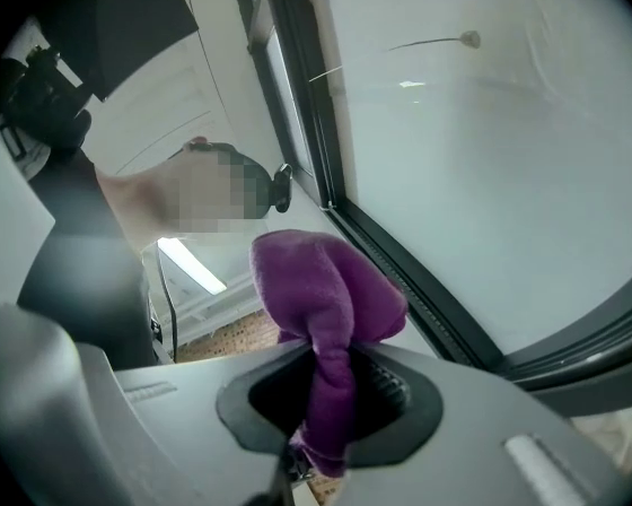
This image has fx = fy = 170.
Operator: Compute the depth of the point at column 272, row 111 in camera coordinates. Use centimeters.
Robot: 102.9 cm
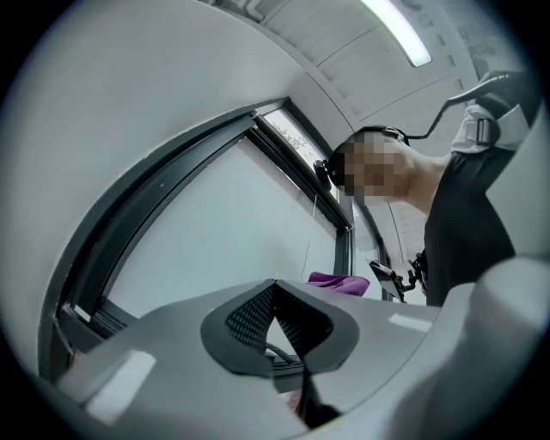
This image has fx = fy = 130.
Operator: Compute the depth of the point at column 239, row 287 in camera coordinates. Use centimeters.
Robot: 8.8 cm
